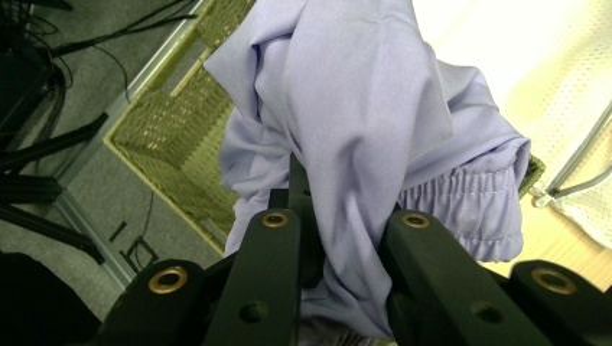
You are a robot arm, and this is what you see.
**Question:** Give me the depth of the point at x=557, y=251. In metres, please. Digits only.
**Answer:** 0.369

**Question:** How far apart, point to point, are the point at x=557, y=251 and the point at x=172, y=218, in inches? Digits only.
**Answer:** 46.9

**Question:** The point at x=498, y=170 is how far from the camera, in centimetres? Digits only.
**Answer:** 10.4

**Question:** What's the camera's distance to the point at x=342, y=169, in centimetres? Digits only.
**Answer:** 8.1

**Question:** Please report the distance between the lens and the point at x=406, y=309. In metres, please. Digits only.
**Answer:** 0.069

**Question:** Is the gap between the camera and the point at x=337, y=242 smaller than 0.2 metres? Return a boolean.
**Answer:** true

